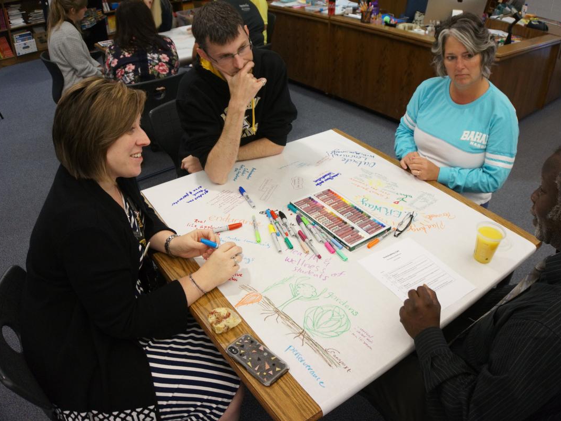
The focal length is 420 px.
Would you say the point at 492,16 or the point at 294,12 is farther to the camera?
the point at 294,12

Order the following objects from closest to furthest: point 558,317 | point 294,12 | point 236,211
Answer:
1. point 558,317
2. point 236,211
3. point 294,12

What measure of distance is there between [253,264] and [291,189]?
44 cm

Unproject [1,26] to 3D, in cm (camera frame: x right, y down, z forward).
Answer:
(-335, -222, 516)

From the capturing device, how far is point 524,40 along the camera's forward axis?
11.5ft

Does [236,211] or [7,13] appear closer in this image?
[236,211]

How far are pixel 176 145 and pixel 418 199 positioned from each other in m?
1.28

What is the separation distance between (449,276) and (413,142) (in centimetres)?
94

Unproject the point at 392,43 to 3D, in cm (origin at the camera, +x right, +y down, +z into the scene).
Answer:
(98, -146, 365)

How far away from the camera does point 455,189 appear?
1723 mm

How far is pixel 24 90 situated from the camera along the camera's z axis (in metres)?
4.70

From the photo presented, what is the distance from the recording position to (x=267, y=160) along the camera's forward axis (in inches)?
71.5

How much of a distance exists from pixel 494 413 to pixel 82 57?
3.29 meters

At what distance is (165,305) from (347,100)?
12.0ft

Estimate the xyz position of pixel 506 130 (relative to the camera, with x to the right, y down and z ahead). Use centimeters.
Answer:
(89, -31, 162)

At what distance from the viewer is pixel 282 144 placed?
72.8 inches

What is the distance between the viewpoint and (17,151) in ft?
12.0

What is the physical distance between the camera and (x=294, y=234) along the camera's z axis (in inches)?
54.1

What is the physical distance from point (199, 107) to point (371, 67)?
2628mm

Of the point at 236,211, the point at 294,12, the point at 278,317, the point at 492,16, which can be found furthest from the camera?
the point at 294,12

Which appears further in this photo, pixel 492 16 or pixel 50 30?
pixel 492 16

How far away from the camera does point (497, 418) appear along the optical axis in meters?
0.87

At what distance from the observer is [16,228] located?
2.79 metres
